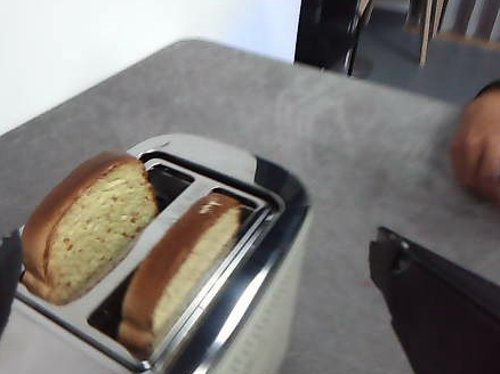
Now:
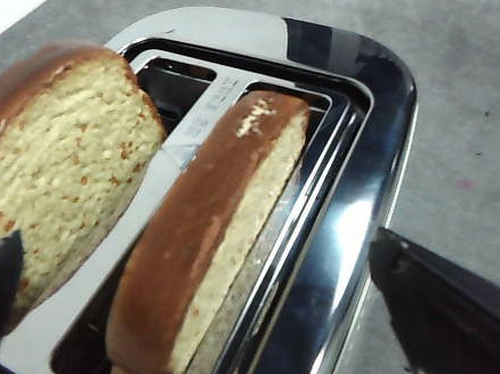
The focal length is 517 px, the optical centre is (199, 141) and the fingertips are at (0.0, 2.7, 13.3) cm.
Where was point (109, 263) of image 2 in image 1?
[118, 279]
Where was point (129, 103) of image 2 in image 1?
[141, 189]
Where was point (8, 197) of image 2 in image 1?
[73, 231]
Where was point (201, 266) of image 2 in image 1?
[174, 271]
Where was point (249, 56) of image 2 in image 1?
[216, 171]
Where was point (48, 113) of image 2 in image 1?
[100, 189]
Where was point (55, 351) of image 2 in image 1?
[89, 316]
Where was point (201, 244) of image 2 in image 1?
[176, 261]
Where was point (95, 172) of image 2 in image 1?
[115, 227]
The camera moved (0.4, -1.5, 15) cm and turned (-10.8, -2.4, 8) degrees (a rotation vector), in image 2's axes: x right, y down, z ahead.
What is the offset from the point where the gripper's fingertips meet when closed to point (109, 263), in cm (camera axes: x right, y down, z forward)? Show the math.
Match in image 1: (118, 279)
Lens distortion: small
Corrected for the turn = (118, 279) rotated by (10.8, 2.4, -8) degrees = (155, 186)
Shift in y = 186 - 263 = -77 px
Pixels from centre = 186 - 141 = 45 px
Depth = (focal length * move down - pixels from centre * move ahead) / shift = (517 * (-1.5) - 45 * 15) / (-77) = (-775.5 - 675) / (-77) = -1450.5 / (-77) = 18.8 cm
Right of the camera = (x - centre x) * depth / focal length = (109 - 199) * 18.8 / 517 = -3.3 cm
Down from the camera = (y - centre y) * depth / focal length = (263 - 141) * 18.8 / 517 = 4.4 cm
From the fingertips = (right, down, depth) - fingertips = (-3.3, 4.4, 18.8) - (0.0, 2.7, 13.3) = (-3.3, 1.7, 5.5) cm
Between the fingers? no
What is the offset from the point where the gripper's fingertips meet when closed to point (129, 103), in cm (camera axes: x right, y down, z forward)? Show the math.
Match in image 1: (141, 189)
Lens distortion: small
Corrected for the turn = (141, 189) rotated by (10.8, 2.4, -8) degrees = (163, 98)
Shift in x = 163 - 129 = 34 px
Pixels from centre = 163 - 199 = -36 px
Depth = (focal length * move right - pixels from centre * move ahead) / shift = (517 * 0.4 - (-36) * 15) / 34 = (206.8 - (-540)) / 34 = 746.8 / 34 = 22.0 cm
Right of the camera = (x - centre x) * depth / focal length = (129 - 199) * 22.0 / 517 = -3.0 cm
Down from the camera = (y - centre y) * depth / focal length = (103 - 141) * 22.0 / 517 = -1.6 cm
From the fingertips = (right, down, depth) - fingertips = (-3.0, -1.6, 22.0) - (0.0, 2.7, 13.3) = (-3.0, -4.3, 8.7) cm
Between the fingers? no
